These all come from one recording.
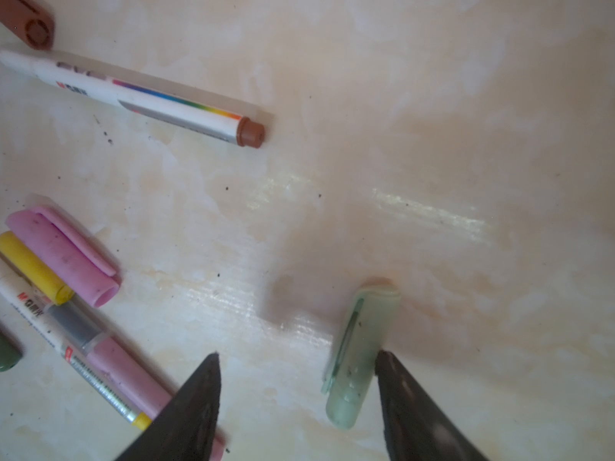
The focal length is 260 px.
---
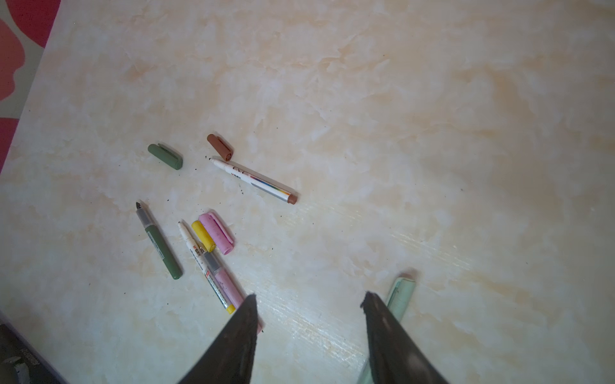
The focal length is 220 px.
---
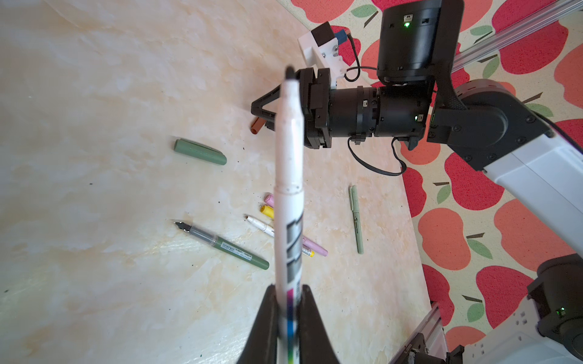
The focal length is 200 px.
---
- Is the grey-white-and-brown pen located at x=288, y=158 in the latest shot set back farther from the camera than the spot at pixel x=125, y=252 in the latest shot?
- no
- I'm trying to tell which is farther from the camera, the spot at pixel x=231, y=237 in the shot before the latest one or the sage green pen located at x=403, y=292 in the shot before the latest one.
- the spot at pixel x=231, y=237 in the shot before the latest one
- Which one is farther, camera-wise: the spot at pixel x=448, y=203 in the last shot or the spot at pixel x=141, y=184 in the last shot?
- the spot at pixel x=448, y=203 in the last shot
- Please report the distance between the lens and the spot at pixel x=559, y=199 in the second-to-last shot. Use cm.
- approx. 18.7 cm
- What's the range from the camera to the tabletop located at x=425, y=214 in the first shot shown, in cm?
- approx. 10.0 cm
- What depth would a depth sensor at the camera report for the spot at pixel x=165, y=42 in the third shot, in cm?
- approx. 24.6 cm
